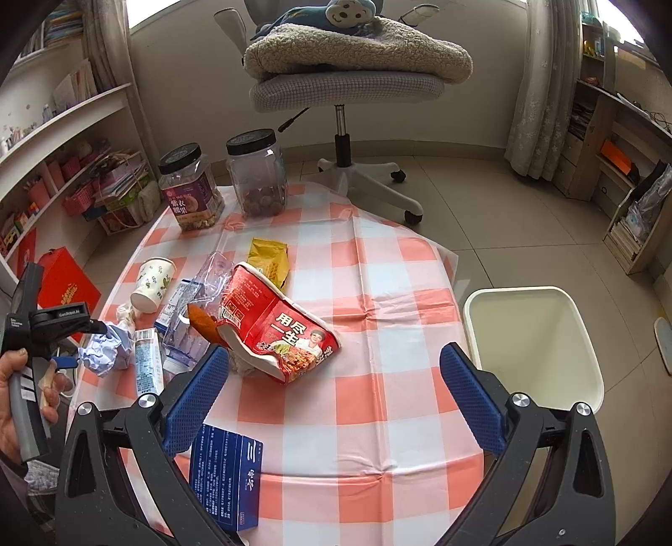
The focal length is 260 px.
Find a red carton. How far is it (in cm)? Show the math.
Position in the image: (276, 336)
Edge pixels: (222, 294), (315, 366)
Apparent size = sqrt((315 - 222)^2 + (366 - 294)^2) = 118 px
True size: about 12.2 cm
Distance from the camera = focal length * true size / apparent size = 260 * 12.2 / 118 = 26.9 cm
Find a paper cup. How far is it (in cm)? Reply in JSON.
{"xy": [157, 271], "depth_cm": 35.6}
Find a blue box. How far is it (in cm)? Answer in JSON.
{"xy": [225, 469], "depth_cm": 17.4}
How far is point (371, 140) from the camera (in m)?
1.235
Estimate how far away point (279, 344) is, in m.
0.264
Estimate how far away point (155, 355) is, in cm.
25.2
